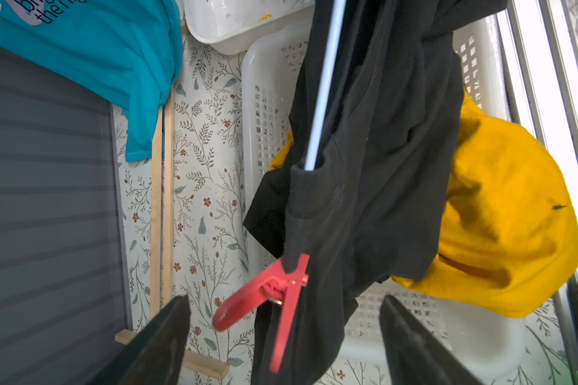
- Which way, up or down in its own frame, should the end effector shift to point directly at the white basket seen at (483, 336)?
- Down.
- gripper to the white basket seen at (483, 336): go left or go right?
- Right.
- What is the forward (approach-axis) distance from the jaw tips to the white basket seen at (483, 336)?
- Approximately 7.4 cm.
